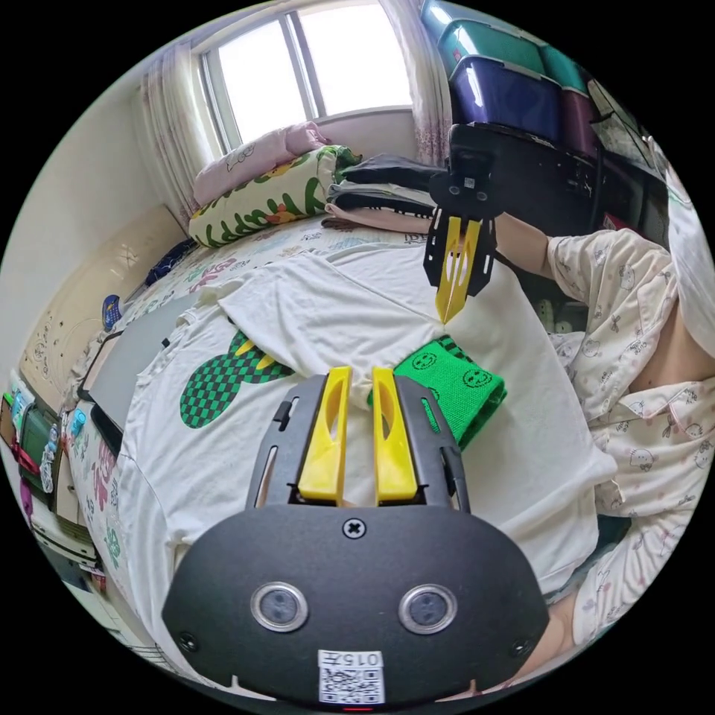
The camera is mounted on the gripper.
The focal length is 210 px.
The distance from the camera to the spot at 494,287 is 314 mm.
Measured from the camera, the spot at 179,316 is 471 mm away.
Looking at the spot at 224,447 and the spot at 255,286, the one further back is the spot at 255,286.
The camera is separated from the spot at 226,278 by 604 mm.
